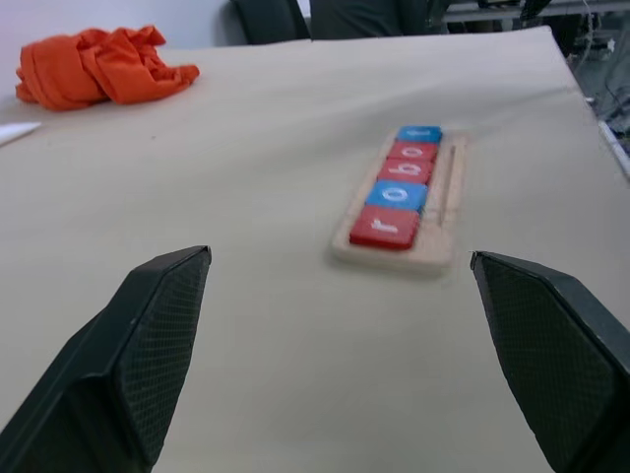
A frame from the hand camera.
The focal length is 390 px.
> What's the camera's distance to the tray at pixel column 433, row 252?
A. 866 millimeters
B. 312 millimeters
C. 520 millimeters
D. 187 millimeters
D
> Please report the distance between the lens and the point at column 152, row 430.
A. 41 millimeters
B. 67 millimeters
B
> what depth is the point at column 336, row 236 at
A. 46 millimeters
B. 207 millimeters
C. 126 millimeters
D. 76 millimeters
B
> The point at column 336, row 236 is how far from the tray at pixel column 433, row 252?
A. 51 millimeters
B. 100 millimeters
A
> Along the viewing direction, how far away is the point at column 356, row 120?
A. 1546 millimeters
B. 737 millimeters
C. 351 millimeters
D. 3244 millimeters
C
> Distance of the point at column 561, row 381 from the lens?
A. 14 millimeters
B. 7 millimeters
C. 67 millimeters
D. 31 millimeters
C
> How far into the scene is the point at column 241, row 26, counting from the camera?
A. 980 millimeters
B. 4735 millimeters
C. 2154 millimeters
D. 446 millimeters
A
